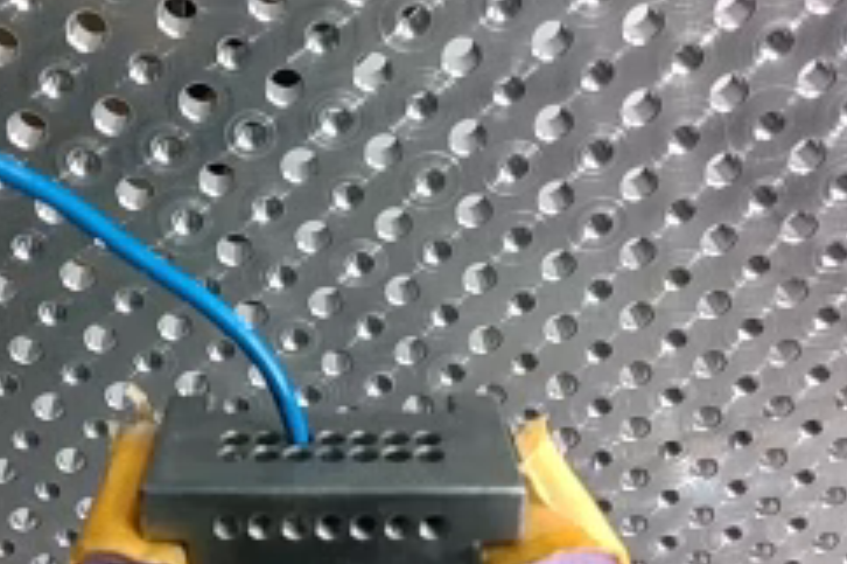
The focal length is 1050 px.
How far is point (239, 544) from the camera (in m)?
0.11
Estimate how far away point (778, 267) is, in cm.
27.3
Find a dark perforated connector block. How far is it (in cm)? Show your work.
Pixel: (383, 499)
Edge pixels: (145, 485), (519, 485)
Size in pixels = 519 - 145 = 374 px
True size ≈ 4.0 cm
Distance from the camera = focal length * true size / size in pixels = 1050 * 4.0 / 374 = 11.2 cm
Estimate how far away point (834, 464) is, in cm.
31.4
